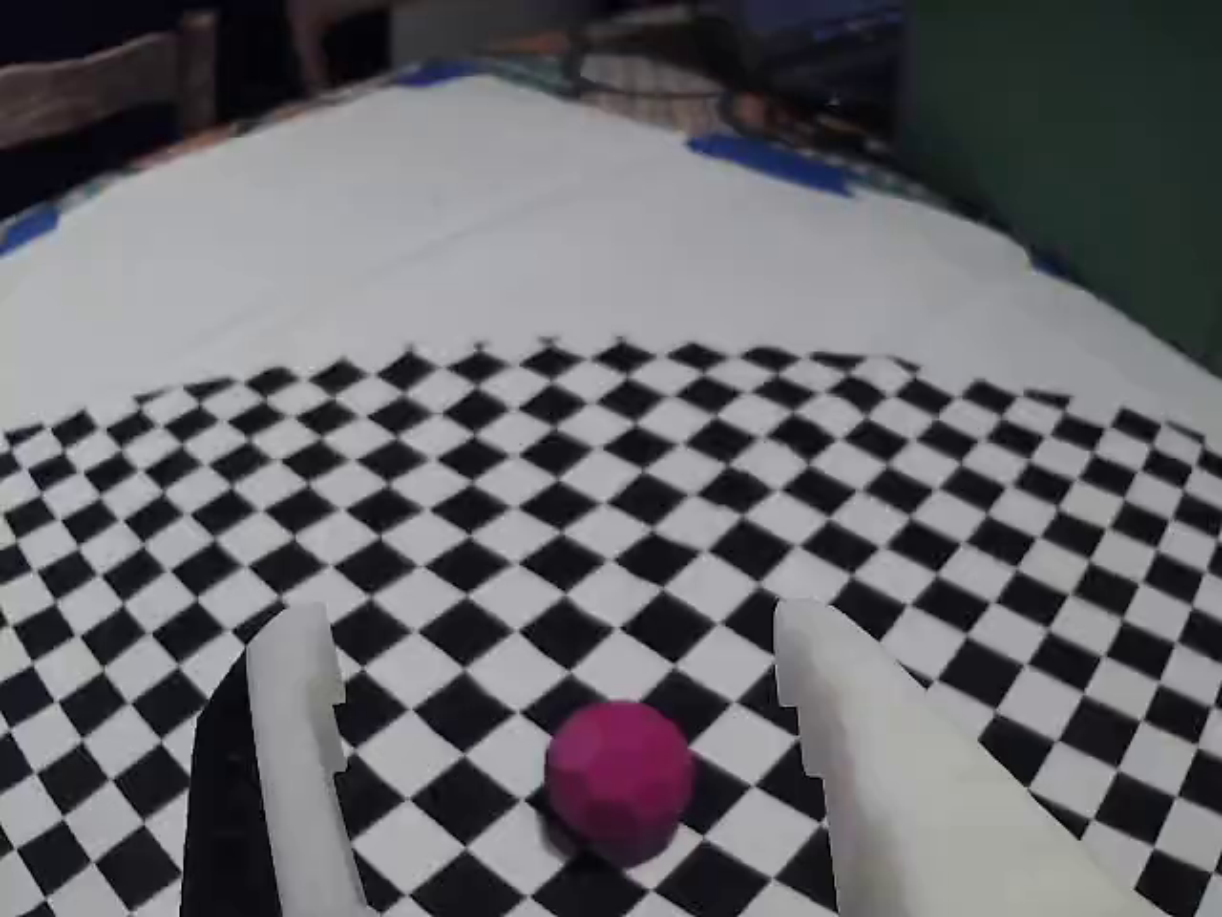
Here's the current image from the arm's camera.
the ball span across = 3 cm
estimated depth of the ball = 21 cm
